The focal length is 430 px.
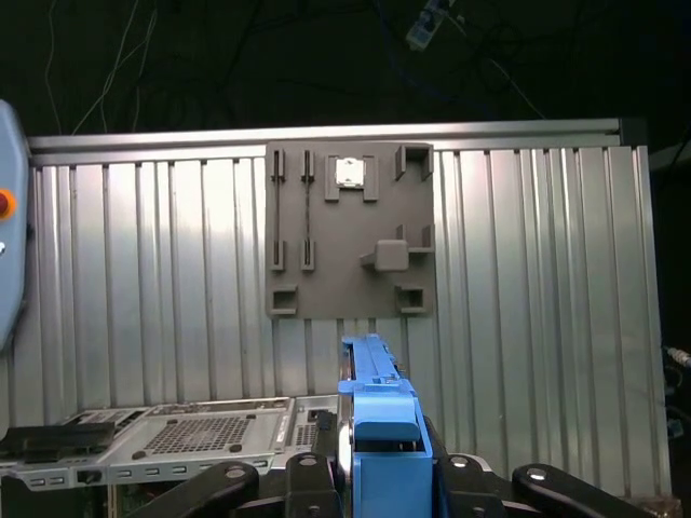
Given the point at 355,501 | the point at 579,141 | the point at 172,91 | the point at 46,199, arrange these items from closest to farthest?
the point at 355,501, the point at 46,199, the point at 579,141, the point at 172,91

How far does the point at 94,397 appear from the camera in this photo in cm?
51.3

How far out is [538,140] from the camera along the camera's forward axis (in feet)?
1.812

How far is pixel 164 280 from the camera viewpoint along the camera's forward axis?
0.523 meters

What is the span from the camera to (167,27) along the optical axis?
1.370 metres

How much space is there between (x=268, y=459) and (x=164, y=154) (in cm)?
38.1

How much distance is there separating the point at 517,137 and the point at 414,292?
24.9 centimetres

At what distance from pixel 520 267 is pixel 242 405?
1.254 ft

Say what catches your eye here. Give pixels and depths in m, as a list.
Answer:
- disk (377, 414): 0.119 m
- grey holder plate (351, 233): 0.526 m

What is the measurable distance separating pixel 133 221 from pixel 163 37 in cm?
113.6

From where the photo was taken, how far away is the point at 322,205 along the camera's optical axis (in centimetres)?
52.5

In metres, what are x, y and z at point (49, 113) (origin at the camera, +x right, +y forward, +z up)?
(-0.948, 1.349, 0.481)

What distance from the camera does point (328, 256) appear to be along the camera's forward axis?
52.4cm

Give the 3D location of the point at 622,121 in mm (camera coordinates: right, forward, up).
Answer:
(364, 555, 188)

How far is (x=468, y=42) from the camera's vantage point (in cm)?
141.6

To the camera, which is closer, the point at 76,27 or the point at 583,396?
the point at 583,396

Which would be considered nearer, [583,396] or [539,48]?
[583,396]

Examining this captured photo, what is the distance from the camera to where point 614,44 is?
143.7cm
